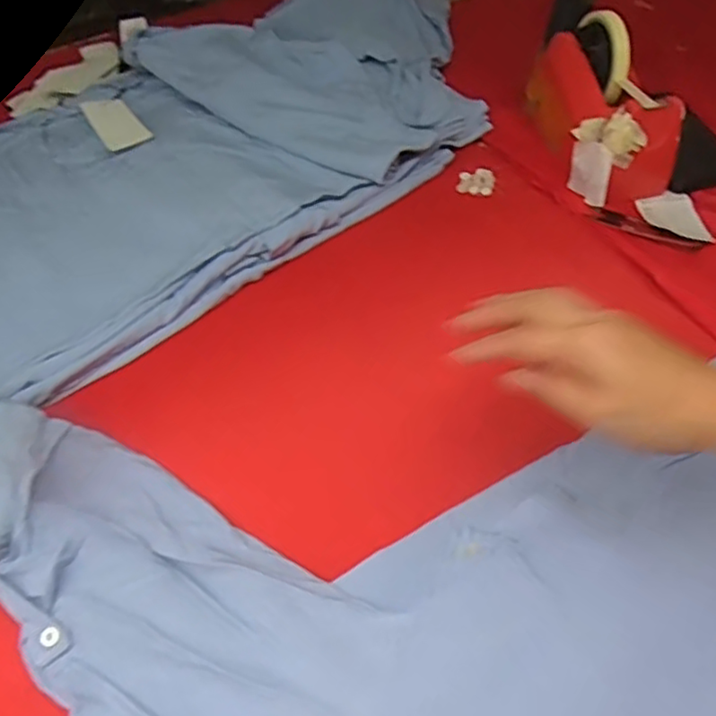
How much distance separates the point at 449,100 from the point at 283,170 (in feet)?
0.70

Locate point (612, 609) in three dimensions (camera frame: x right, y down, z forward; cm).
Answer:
(14.8, 14.6, 36.5)

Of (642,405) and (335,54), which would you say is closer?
(642,405)

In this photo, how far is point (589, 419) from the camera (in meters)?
0.32

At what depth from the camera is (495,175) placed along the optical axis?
64.5cm

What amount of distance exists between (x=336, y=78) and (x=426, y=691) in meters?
0.62

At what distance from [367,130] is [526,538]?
0.46 m

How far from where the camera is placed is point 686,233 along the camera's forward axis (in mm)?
574

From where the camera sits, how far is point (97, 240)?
565 millimetres

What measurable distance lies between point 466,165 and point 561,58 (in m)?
0.14

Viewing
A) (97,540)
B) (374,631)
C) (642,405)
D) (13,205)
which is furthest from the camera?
(13,205)

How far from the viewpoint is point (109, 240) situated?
0.57 m

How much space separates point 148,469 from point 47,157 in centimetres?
39.4

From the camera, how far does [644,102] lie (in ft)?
1.86

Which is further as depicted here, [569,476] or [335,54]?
[335,54]

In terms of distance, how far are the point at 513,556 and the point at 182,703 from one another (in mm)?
207

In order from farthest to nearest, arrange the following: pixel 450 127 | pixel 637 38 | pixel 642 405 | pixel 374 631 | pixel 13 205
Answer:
1. pixel 637 38
2. pixel 450 127
3. pixel 13 205
4. pixel 374 631
5. pixel 642 405

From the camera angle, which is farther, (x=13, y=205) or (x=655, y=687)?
(x=13, y=205)

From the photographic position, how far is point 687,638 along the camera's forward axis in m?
0.35

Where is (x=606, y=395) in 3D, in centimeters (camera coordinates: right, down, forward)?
(12.4, 1.9, 31.4)

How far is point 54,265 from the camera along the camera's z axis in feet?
1.80

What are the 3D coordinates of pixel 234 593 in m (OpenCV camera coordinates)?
(-0.074, 0.141, 0.377)

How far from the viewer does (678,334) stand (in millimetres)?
514
